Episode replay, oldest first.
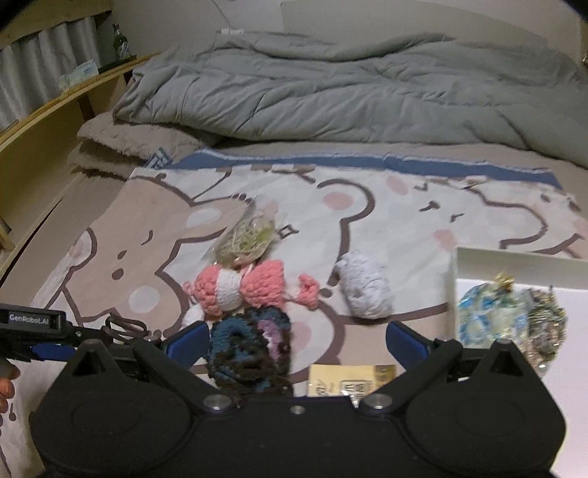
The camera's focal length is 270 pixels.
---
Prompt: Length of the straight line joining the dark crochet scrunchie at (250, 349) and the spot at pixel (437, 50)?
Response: distance from the dark crochet scrunchie at (250, 349) to the spot at pixel (437, 50) is roughly 98.5 centimeters

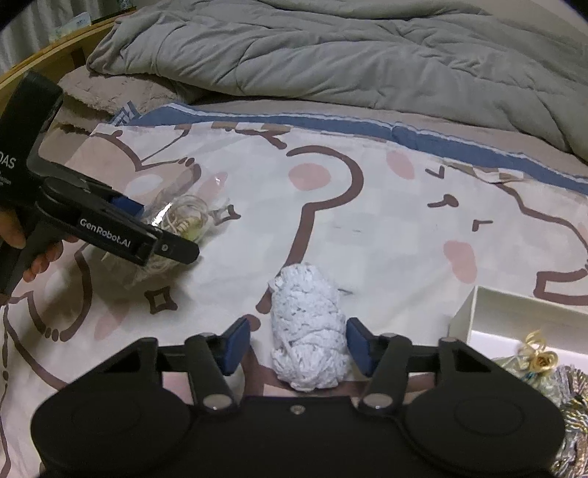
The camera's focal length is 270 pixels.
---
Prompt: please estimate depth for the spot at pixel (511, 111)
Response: Relative to the camera, the spot at pixel (511, 111) sits at a depth of 34.8 centimeters.

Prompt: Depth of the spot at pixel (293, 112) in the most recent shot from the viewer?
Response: The distance from the camera to the spot at pixel (293, 112) in the most recent shot comes out to 41.4 centimeters.

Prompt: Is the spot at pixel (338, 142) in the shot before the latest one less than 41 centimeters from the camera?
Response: No.

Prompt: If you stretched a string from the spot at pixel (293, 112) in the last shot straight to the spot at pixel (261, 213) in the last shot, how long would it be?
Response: Between the spot at pixel (293, 112) in the last shot and the spot at pixel (261, 213) in the last shot, the distance is 26.0 centimeters.

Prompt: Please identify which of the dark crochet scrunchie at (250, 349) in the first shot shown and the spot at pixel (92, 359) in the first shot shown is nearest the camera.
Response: In the comparison between the dark crochet scrunchie at (250, 349) in the first shot shown and the spot at pixel (92, 359) in the first shot shown, the closer to the camera is the spot at pixel (92, 359) in the first shot shown.

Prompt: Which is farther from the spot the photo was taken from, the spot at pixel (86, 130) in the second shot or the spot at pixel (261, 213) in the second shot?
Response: Between the spot at pixel (86, 130) in the second shot and the spot at pixel (261, 213) in the second shot, the greater distance from the camera belongs to the spot at pixel (86, 130) in the second shot.

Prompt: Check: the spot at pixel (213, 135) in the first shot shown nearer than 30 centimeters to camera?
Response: No.

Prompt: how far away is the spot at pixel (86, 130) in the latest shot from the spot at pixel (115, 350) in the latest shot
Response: The vector from the spot at pixel (115, 350) in the latest shot to the spot at pixel (86, 130) in the latest shot has a length of 64.4 centimeters.

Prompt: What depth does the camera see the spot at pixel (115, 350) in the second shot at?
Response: Seen from the camera, the spot at pixel (115, 350) in the second shot lies at a depth of 17.0 centimeters.

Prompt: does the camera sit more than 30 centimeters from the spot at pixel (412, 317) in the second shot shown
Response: No.

